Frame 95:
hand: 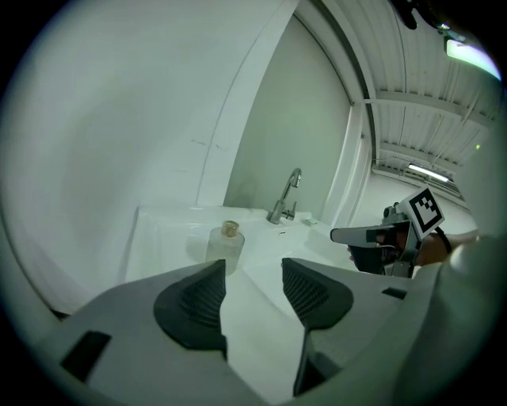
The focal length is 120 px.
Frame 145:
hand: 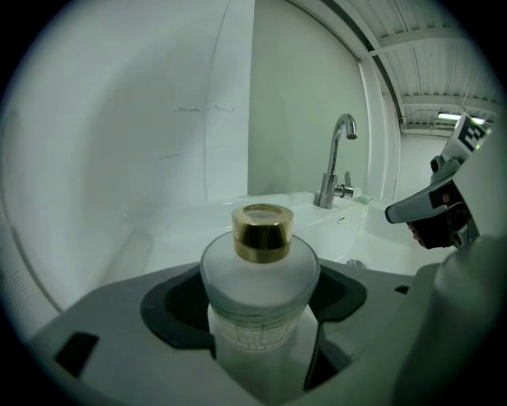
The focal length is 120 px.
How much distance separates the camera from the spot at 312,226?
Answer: Roughly 0.256 m
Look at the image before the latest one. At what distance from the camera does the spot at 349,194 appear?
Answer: Roughly 1.640 m
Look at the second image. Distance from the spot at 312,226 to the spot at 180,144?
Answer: Roughly 0.331 m
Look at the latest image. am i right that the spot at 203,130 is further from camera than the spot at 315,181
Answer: No
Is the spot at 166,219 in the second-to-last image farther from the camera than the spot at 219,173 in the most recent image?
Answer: Yes
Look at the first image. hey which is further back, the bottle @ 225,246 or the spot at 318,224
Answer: The spot at 318,224
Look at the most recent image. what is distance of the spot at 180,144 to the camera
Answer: Roughly 0.201 m
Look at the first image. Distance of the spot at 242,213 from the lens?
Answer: Roughly 0.477 m
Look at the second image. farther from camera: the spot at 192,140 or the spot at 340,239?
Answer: The spot at 340,239
